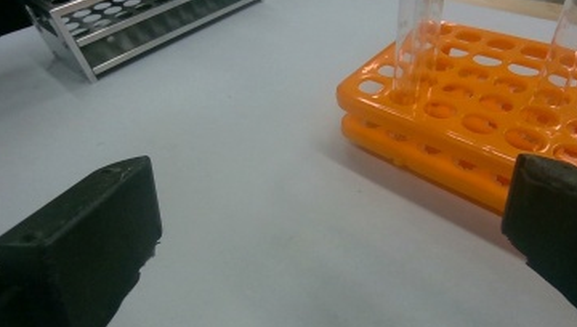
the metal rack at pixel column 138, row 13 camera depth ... 14 in
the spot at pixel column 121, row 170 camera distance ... 3 in
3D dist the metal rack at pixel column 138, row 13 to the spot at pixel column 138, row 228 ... 14 in
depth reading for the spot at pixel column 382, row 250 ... 7 in
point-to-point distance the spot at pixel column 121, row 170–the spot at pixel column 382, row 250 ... 6 in
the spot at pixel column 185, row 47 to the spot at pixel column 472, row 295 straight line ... 14 in
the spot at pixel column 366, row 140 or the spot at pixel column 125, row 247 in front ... the spot at pixel column 125, row 247
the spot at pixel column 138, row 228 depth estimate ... 3 in
